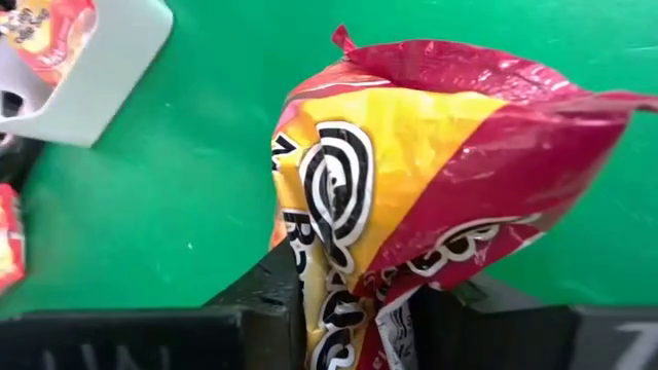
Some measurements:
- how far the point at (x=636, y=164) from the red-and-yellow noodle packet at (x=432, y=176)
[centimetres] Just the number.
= 11.3
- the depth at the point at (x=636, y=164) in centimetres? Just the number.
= 12.1
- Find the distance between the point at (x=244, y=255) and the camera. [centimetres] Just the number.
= 21.5
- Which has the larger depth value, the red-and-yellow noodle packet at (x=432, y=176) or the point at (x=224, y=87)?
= point at (x=224, y=87)
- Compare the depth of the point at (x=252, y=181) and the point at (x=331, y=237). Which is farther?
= point at (x=252, y=181)
